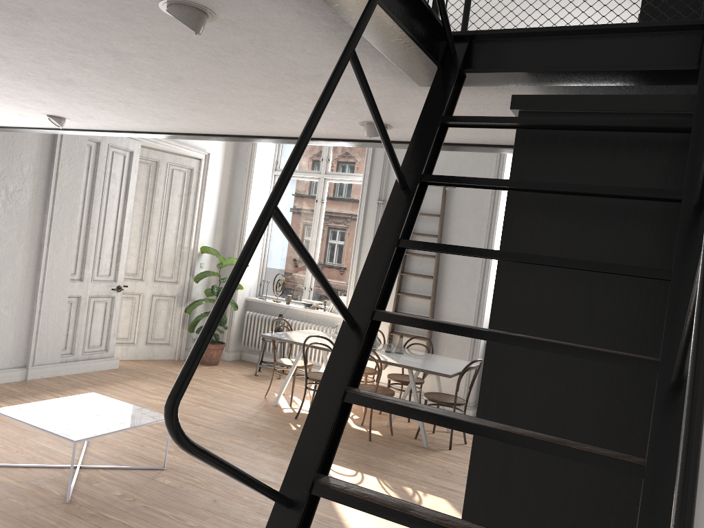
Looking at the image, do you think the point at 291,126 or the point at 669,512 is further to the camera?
the point at 291,126

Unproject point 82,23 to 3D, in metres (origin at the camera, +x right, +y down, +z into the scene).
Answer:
(-0.97, -0.89, 2.20)

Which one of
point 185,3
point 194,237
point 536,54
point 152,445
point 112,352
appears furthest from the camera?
point 194,237

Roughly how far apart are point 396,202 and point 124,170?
623 cm

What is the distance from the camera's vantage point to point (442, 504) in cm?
460

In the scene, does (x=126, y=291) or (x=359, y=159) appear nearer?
(x=126, y=291)

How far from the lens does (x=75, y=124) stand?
4.58 metres

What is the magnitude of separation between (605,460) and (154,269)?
756 cm

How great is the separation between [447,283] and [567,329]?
5.59m

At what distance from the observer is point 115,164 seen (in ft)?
23.6

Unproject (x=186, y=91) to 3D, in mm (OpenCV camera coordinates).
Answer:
(-823, -883, 3035)

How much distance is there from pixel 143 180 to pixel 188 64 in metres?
5.81

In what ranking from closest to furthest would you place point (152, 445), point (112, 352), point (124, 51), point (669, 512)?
point (669, 512) → point (124, 51) → point (152, 445) → point (112, 352)

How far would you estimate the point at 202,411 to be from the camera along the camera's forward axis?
243 inches

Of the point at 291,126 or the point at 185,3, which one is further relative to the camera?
the point at 291,126

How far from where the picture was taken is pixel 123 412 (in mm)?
4505

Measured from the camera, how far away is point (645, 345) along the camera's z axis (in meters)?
1.85

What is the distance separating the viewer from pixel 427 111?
203 cm

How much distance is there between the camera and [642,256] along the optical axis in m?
1.86

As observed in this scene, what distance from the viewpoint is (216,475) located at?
4.56 metres

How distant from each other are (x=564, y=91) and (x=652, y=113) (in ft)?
1.40

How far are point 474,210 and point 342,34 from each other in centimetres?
566

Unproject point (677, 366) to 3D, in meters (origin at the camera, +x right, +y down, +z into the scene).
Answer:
(0.67, 0.20, 1.26)
